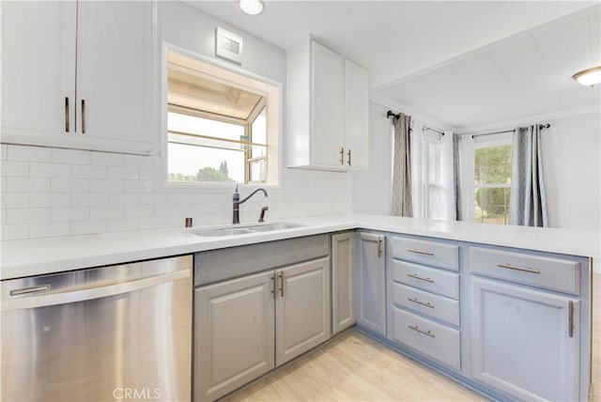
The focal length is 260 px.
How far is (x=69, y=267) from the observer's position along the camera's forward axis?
91 centimetres

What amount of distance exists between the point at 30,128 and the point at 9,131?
61mm

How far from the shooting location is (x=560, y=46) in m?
2.38

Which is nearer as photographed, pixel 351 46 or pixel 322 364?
pixel 322 364

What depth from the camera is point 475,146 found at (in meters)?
5.20

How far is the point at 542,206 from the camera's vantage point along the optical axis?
4223mm

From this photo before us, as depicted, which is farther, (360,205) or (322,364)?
(360,205)

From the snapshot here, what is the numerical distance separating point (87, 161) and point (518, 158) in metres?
5.93

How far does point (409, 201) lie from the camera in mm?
3674

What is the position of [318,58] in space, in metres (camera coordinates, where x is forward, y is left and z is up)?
(2.21, -0.16, 1.22)

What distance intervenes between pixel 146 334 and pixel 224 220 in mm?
973

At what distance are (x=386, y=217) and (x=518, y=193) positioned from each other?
366 cm

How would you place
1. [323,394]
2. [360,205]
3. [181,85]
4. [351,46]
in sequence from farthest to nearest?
[360,205]
[351,46]
[181,85]
[323,394]

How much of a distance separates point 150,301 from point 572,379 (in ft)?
6.19

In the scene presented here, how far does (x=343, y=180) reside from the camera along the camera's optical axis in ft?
9.50

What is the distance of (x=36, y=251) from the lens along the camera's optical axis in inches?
40.3

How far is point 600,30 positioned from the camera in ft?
6.95

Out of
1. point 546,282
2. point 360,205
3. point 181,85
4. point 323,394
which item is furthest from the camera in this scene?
point 360,205

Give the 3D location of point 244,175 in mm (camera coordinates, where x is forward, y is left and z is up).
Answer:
(2268, 491, 227)

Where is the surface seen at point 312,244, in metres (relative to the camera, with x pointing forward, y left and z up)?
(1.76, -0.08, -0.30)

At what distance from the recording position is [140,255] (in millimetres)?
1058

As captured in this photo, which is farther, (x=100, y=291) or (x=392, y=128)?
(x=392, y=128)

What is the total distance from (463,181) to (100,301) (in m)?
6.08
